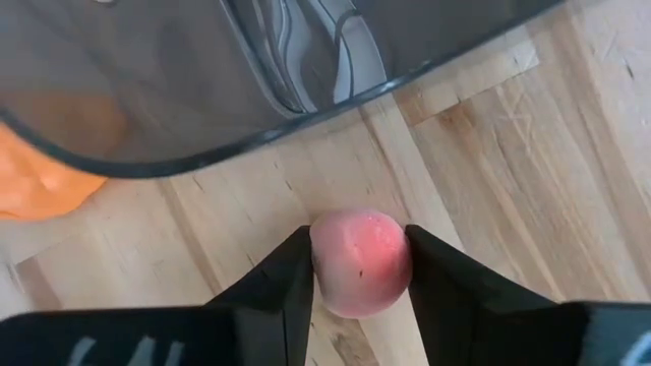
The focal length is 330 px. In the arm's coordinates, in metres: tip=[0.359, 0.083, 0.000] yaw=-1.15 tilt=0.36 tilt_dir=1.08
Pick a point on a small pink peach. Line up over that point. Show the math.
Small pink peach: pixel (361, 260)
Going straight down, the gripper lands at: (364, 240)
Gap right in the picture ≈ 0.002 m
Gap up in the picture ≈ -0.002 m
Picture right, in the arm's axes = (cos(yaw), sin(yaw)) = (cos(-1.15), sin(-1.15)) = (0.408, -0.913)
Picture up, in the arm's axes = (-sin(yaw), cos(yaw)) = (0.913, 0.408)
Move = gap right × picture right + gap up × picture up = 0.002 × (0.408, -0.913) + (-0.002) × (0.913, 0.408) = (-0.001, -0.003) m
Target = tip + move = (0.359, 0.083) + (-0.001, -0.003) = (0.358, 0.080) m
Distance to move = √((-0.001)² + (-0.003)²) = 0.003 m
Lined up before moving (within 0.02 m)? 0.003 < 0.02, so yes
